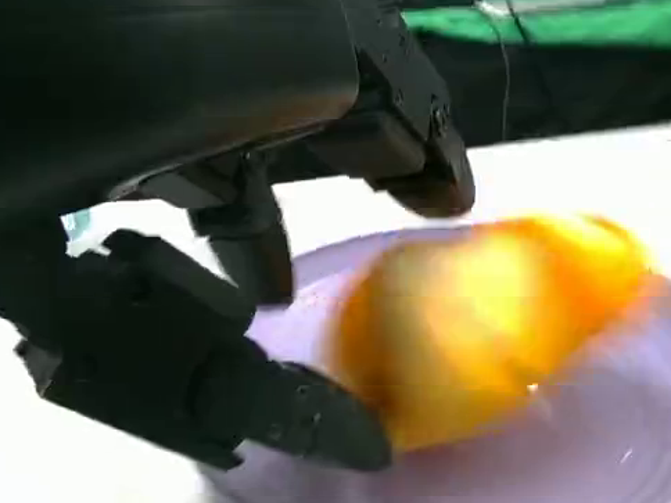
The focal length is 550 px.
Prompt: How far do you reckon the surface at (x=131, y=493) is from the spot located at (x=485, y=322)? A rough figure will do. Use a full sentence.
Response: distance from the surface at (x=131, y=493) to the spot located at (x=485, y=322) is roughly 135 mm

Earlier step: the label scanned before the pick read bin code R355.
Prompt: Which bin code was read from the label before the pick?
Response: R355

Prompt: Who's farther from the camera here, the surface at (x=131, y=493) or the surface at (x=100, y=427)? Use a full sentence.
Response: When the surface at (x=131, y=493) and the surface at (x=100, y=427) are compared by camera distance, the farther is the surface at (x=100, y=427).

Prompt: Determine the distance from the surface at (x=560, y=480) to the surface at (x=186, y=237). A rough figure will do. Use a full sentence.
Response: The Euclidean distance from the surface at (x=560, y=480) to the surface at (x=186, y=237) measures 310 mm.

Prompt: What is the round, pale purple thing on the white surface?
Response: It looks like a shallow plate or bowl.

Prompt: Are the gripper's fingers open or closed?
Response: The gripper's fingers are open, with a gap between them.

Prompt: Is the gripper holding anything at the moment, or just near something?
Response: It doesn't appear to have a firm hold on anything, but its fingers are right beside a blurry orange and yellow object.

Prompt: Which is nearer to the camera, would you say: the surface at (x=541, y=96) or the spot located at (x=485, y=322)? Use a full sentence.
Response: In this photo, of the surface at (x=541, y=96) and the spot located at (x=485, y=322), the one closer to the camera is the spot located at (x=485, y=322).

